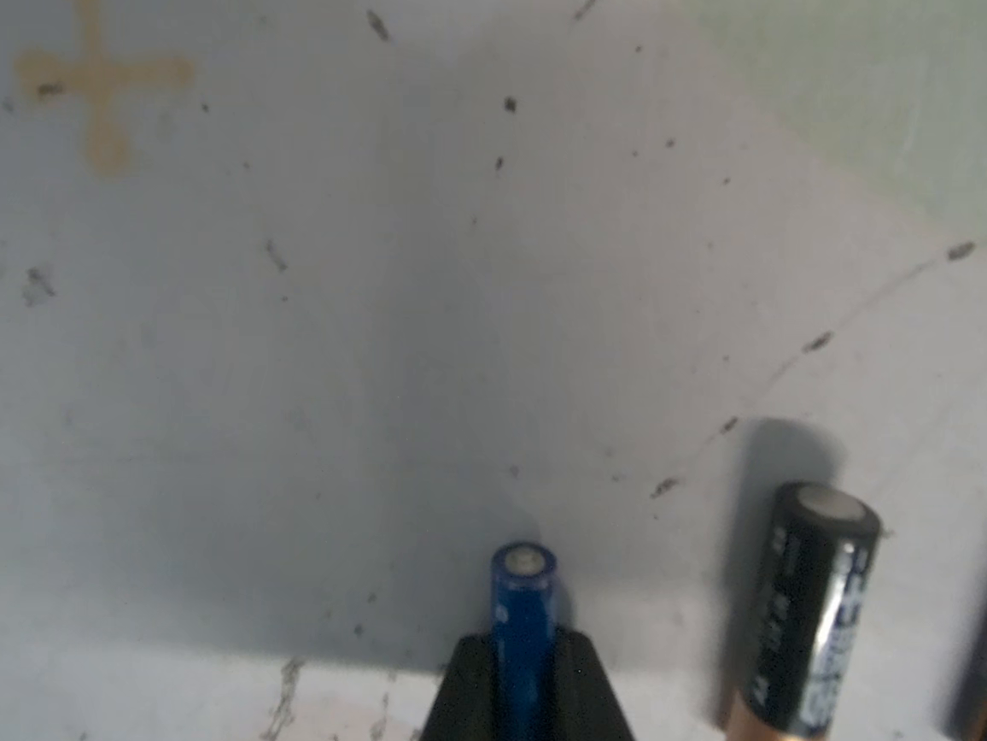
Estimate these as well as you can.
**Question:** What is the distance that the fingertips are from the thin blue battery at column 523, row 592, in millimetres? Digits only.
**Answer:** 15

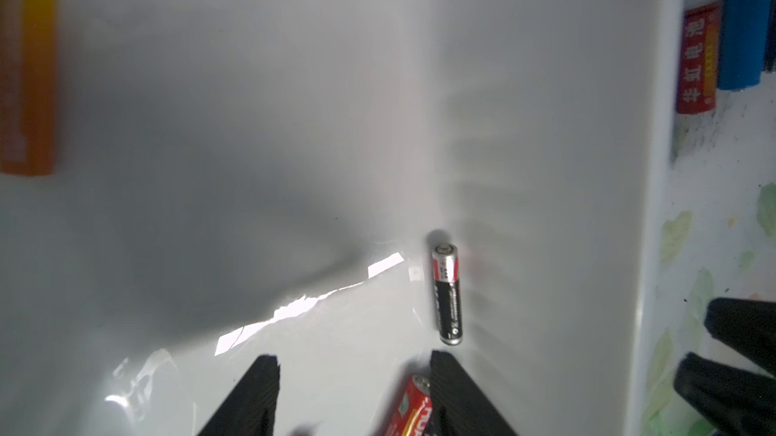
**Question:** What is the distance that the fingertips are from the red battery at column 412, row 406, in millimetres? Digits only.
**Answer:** 61

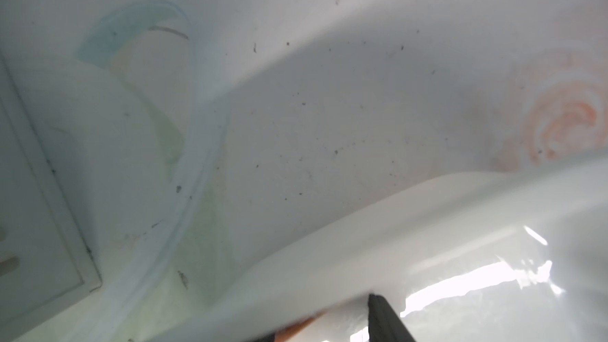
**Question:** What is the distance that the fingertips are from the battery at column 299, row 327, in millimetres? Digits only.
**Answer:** 16

